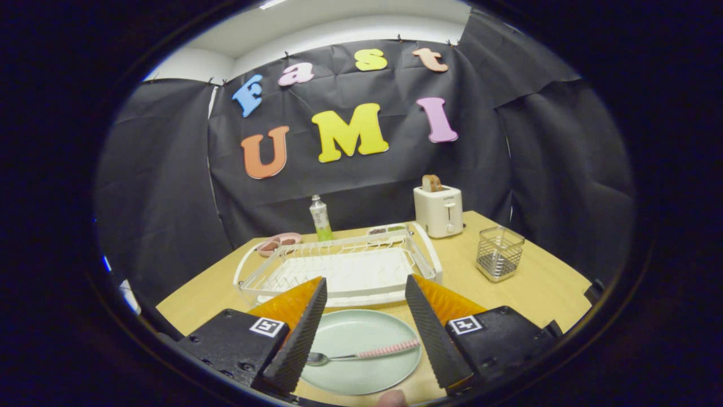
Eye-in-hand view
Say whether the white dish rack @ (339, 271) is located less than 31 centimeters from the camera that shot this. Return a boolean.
false

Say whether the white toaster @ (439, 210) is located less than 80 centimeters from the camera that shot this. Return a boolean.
true

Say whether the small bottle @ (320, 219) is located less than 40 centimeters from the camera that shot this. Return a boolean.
false

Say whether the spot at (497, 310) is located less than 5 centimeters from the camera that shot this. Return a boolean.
false

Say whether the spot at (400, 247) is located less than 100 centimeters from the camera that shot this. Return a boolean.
true

